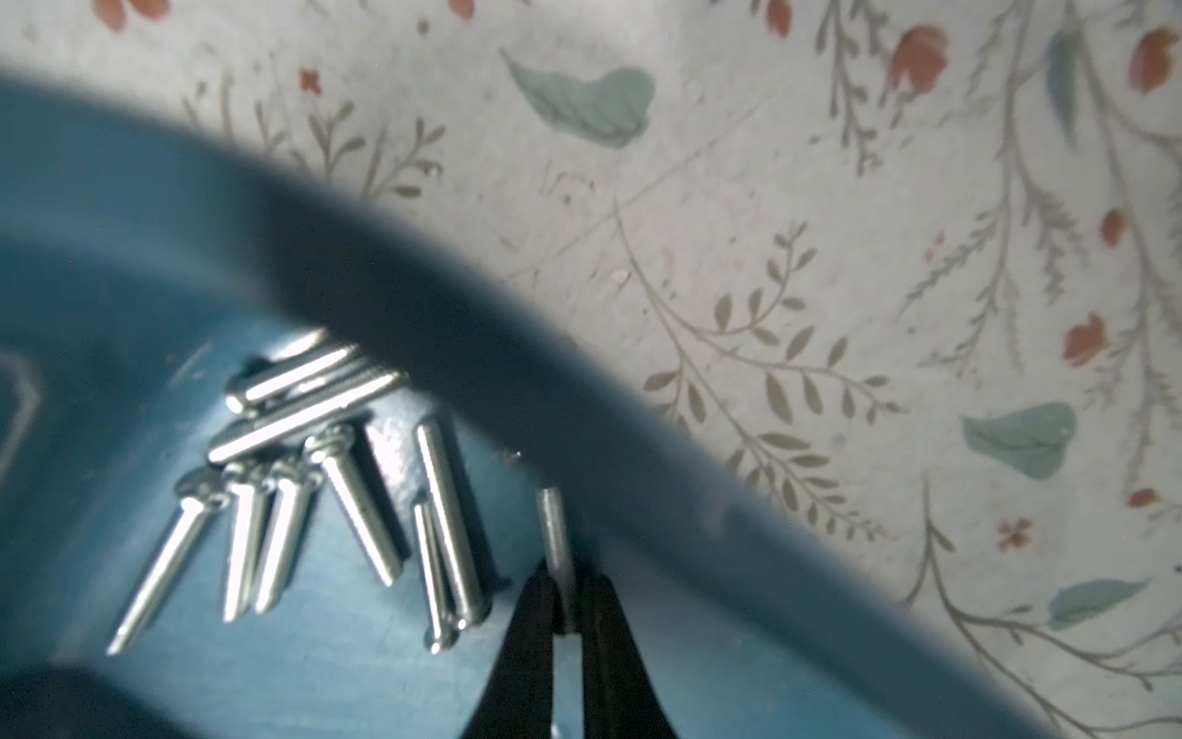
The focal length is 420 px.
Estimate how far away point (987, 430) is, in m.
0.104
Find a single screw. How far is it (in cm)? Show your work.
Pixel: (553, 532)
Edge pixels: (546, 488), (573, 634)
Apparent size = √((573 - 546)² + (634 - 488)²) = 148 px
Physical size ≈ 3.4 cm
Depth = focal length × physical size / apparent size = 420 × 3.4 / 148 = 9.6 cm
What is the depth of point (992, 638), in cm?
12.0
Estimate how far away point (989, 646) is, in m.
0.121
